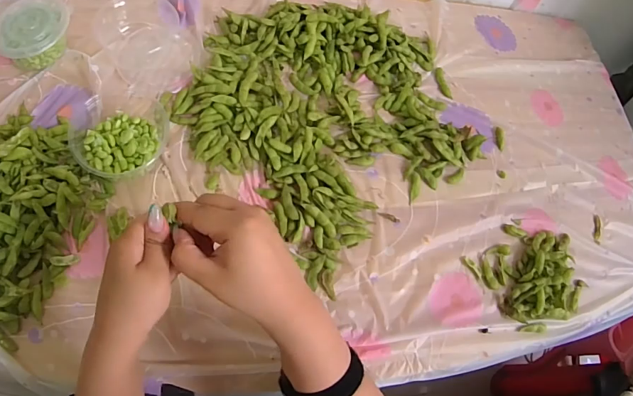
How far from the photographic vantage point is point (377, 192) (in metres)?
0.543

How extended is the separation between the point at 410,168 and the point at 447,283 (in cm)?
15.7

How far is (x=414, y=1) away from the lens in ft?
2.370

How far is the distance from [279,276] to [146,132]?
0.279m

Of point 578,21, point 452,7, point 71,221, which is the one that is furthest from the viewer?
point 578,21

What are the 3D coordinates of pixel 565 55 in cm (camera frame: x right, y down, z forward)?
(53.0, -25.8, 76.8)

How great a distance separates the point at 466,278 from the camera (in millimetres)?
527

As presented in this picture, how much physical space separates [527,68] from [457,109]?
229 mm

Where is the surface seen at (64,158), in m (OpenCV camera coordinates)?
(-0.303, -0.040, 0.468)

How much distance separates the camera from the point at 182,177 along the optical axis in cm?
49.7

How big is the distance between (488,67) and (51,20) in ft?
2.267

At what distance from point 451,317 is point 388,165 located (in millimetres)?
209

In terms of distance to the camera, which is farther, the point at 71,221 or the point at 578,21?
the point at 578,21

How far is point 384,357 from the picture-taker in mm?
468

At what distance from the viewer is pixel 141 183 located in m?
0.483

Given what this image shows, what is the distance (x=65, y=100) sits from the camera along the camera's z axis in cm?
50.0

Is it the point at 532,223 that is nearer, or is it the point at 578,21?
the point at 532,223

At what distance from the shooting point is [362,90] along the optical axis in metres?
0.602

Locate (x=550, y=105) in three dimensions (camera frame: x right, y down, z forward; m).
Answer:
(0.426, -0.141, 0.691)

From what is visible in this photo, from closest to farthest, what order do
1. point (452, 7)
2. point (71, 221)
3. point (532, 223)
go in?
point (71, 221) → point (532, 223) → point (452, 7)

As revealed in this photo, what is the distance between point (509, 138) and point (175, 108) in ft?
1.617

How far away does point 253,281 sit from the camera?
0.299 metres
